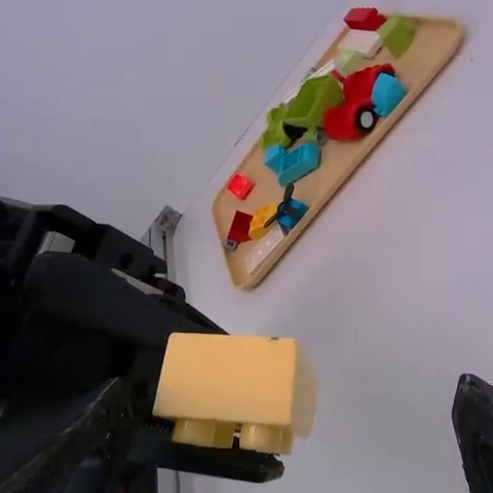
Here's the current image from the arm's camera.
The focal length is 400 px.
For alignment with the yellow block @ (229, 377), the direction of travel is left.
